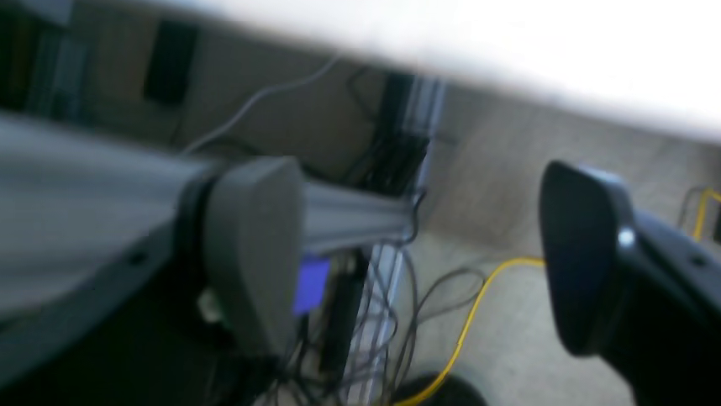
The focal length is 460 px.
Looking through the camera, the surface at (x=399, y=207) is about 78 centimeters away.
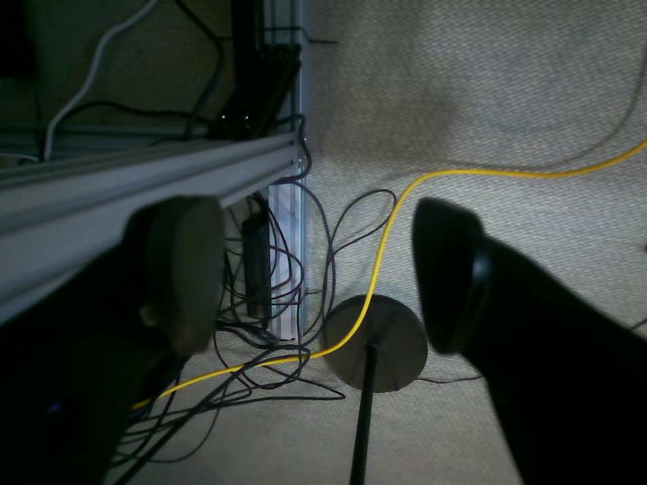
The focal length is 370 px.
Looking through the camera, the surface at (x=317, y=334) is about 77 centimeters away.
